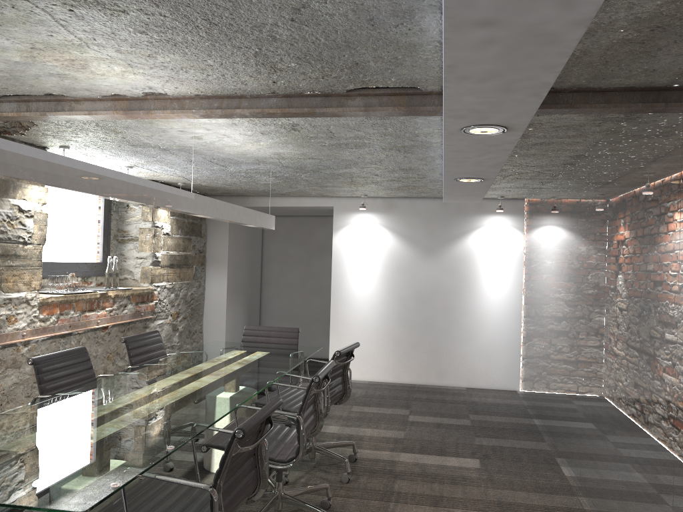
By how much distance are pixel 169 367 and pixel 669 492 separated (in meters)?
2.69

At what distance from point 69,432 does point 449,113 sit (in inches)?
76.8

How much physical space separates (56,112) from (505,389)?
5414 mm

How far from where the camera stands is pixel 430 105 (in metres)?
2.61

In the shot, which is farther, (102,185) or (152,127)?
(152,127)

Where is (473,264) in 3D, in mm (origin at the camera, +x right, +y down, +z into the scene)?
(1494, 95, 6710)

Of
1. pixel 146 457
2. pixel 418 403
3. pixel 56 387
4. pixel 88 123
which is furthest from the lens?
pixel 418 403

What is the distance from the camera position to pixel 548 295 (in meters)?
4.97

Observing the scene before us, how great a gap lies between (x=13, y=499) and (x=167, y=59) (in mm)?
1583

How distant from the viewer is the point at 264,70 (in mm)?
2369

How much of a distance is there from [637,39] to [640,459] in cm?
177

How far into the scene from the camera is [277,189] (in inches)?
252

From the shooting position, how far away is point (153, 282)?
235 inches

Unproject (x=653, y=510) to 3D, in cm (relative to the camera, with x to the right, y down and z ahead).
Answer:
(128, 105, 243)

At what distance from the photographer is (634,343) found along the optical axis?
2.73 m

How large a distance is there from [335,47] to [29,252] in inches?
121

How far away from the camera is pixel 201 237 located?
711cm

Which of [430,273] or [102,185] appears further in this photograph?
[430,273]

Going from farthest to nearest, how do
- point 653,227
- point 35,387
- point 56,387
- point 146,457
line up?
1. point 35,387
2. point 56,387
3. point 653,227
4. point 146,457

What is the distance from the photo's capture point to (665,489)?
230 centimetres

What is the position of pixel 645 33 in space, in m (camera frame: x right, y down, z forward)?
(0.97, -0.71, 1.89)

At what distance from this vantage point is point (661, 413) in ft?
7.79

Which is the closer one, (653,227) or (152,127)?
(653,227)
